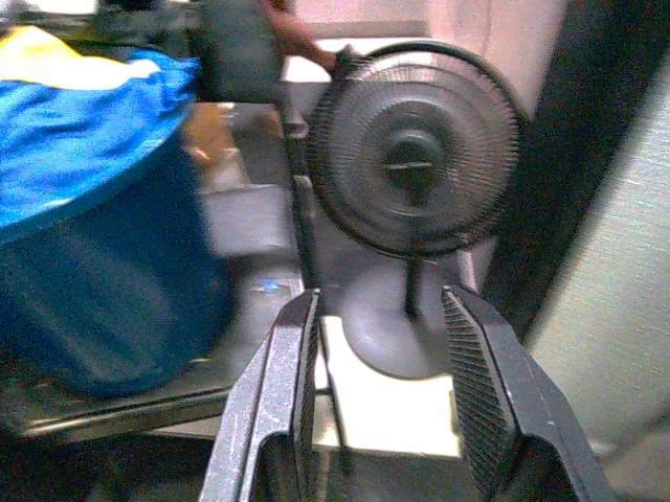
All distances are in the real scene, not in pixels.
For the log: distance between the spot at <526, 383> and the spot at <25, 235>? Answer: ~324 mm.
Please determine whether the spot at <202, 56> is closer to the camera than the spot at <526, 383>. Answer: No.
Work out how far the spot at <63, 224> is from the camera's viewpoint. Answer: ~299 mm.
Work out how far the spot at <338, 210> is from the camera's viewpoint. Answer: ~649 mm.
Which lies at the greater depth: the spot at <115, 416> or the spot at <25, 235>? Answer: The spot at <115, 416>.
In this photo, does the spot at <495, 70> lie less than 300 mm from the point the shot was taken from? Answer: No.
